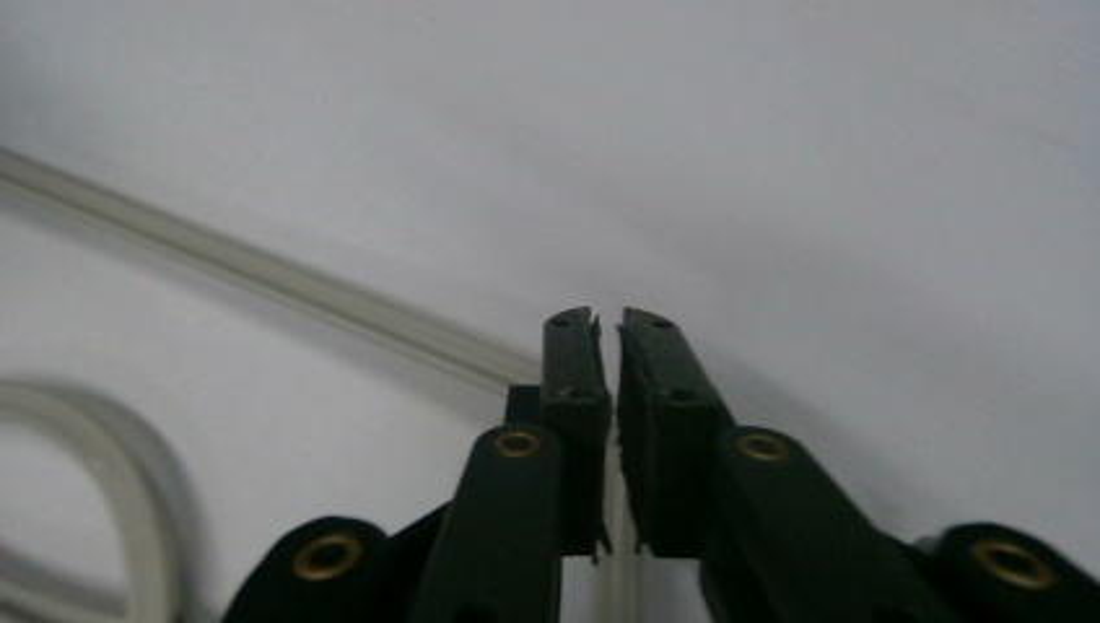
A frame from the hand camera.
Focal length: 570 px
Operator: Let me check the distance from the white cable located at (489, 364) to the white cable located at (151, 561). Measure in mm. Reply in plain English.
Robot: Somewhere around 98 millimetres.
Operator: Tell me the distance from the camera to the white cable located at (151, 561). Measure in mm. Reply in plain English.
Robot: 142 millimetres from the camera.
